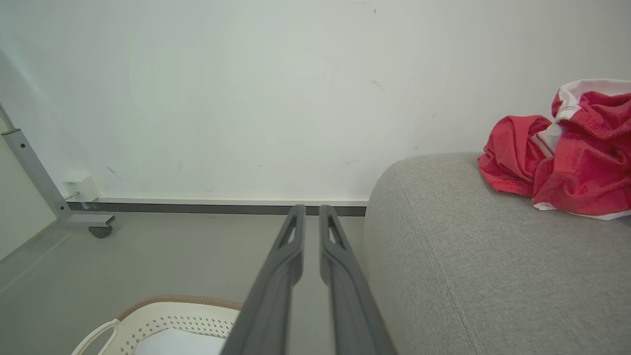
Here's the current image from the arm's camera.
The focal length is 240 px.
**Question:** How far is the spot at (401, 302) from me, looking through this camera? Round it.
**Answer:** Roughly 0.29 meters.

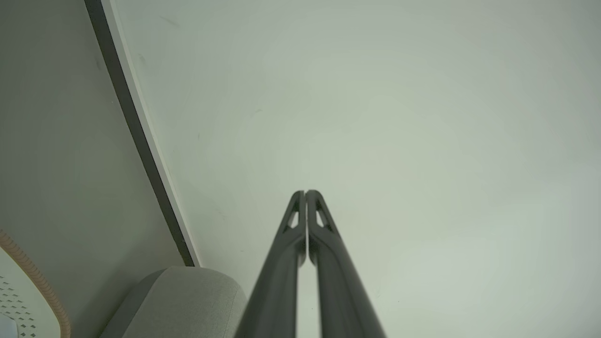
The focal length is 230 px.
**Question:** How far is the spot at (163, 227) from me, looking through this camera? Round it.
**Answer:** Roughly 0.81 meters.

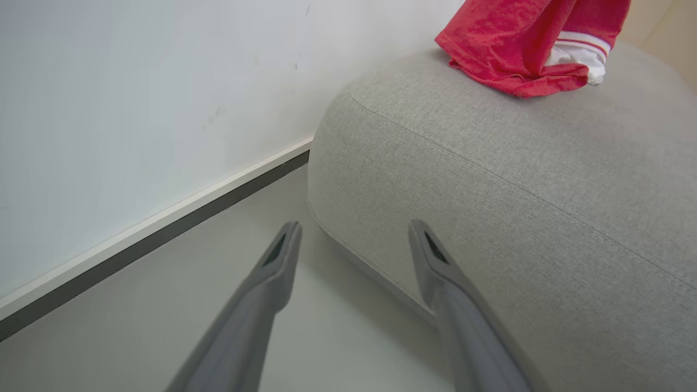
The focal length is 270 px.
**Question:** How far is the spot at (184, 141) from me, looking through this camera? Round it.
**Answer:** Roughly 0.44 meters.

